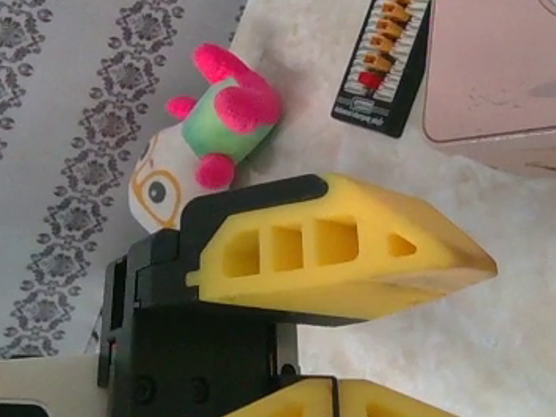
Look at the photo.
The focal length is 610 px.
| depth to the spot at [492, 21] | 12.1 inches |
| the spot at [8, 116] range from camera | 26.2 inches |
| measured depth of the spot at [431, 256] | 4.6 inches |
